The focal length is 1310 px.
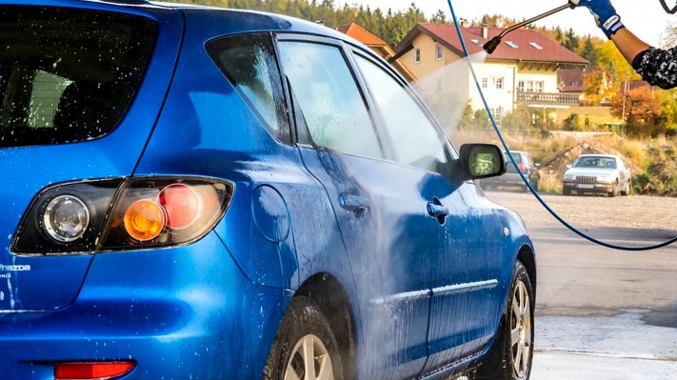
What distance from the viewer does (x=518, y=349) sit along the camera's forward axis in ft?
19.8

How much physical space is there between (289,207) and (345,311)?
523 millimetres

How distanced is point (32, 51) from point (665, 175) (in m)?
68.7

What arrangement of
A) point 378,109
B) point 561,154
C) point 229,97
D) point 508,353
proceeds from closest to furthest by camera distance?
point 229,97
point 378,109
point 508,353
point 561,154

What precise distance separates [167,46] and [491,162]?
226 centimetres

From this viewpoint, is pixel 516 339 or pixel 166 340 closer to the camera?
pixel 166 340

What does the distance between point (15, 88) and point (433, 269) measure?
1.93 metres

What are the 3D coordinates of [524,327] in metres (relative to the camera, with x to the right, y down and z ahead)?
(0.88, 0.65, 6.18)

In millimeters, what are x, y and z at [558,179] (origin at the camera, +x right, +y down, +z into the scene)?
(12177, -580, 72577)

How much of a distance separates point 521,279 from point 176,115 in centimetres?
328

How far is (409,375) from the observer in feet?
15.0

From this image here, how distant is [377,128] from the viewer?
456 centimetres

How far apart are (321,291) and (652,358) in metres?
4.33

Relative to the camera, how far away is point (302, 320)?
348cm

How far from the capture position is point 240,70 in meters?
3.58

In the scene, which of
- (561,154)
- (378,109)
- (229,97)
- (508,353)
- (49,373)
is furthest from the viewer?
(561,154)

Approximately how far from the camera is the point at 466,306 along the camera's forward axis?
203 inches

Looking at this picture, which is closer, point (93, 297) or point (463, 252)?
point (93, 297)

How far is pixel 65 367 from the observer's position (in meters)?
2.90

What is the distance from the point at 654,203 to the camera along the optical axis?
59163 mm

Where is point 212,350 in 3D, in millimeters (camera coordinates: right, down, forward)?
(-288, 369, 3011)

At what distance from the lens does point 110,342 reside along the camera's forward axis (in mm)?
2905

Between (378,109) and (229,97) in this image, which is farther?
(378,109)
